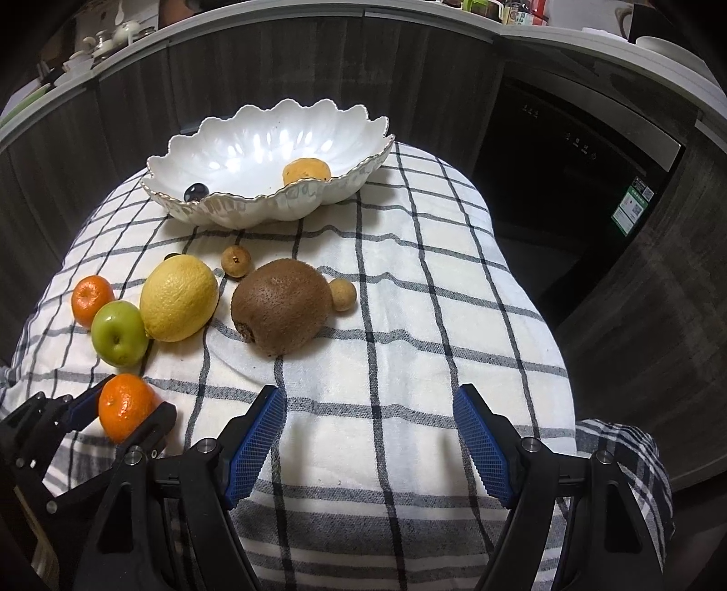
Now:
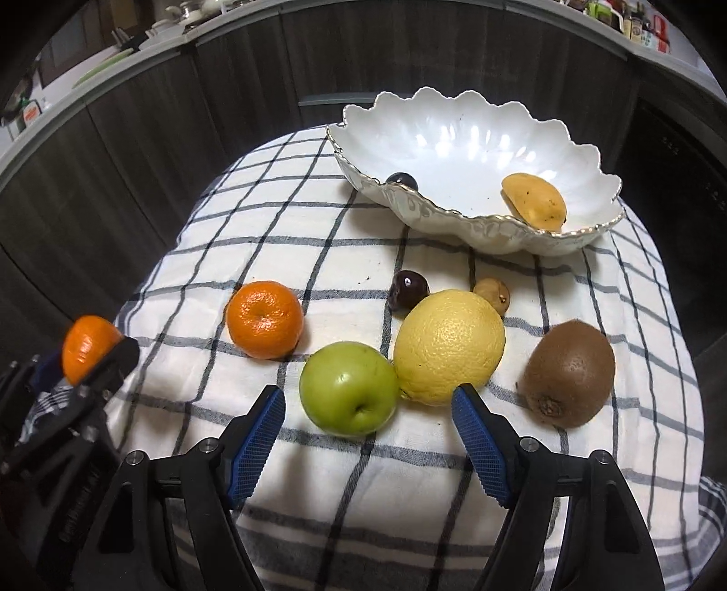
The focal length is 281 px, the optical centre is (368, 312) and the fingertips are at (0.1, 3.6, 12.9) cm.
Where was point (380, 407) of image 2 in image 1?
[124, 338]
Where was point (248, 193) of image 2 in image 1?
[109, 220]
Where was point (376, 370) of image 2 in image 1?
[122, 313]
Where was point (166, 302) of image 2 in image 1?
[51, 308]
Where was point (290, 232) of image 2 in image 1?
[125, 244]
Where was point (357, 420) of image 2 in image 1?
[116, 350]
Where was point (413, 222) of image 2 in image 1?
[191, 220]
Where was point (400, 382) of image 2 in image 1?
[142, 322]
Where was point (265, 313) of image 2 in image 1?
[87, 294]
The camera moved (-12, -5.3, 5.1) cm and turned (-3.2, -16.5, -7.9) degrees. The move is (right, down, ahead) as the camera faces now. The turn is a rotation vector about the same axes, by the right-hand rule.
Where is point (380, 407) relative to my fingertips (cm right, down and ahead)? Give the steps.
Same point in image 1: (124, 338)
Lens distortion: too large to triangulate
Depth by eye ≈ 12.2 cm
Right of the camera ≈ 0.5 cm
Down from the camera ≈ 4.3 cm
Offset = (right, down, depth) - fingertips = (0.5, 4.3, 12.2) - (0.1, 3.6, 12.9) = (0.4, 0.7, -0.7) cm
Between the fingers? yes
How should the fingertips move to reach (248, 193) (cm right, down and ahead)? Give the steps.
Same point in image 1: (109, 220)
Lens distortion: too large to triangulate
Depth by eye ≈ 27.8 cm
Right of the camera ≈ -13.6 cm
Down from the camera ≈ -13.5 cm
Offset = (right, down, depth) - fingertips = (-13.6, -13.5, 27.8) - (0.1, 3.6, 12.9) = (-13.7, -17.1, 14.9) cm
Between the fingers? no
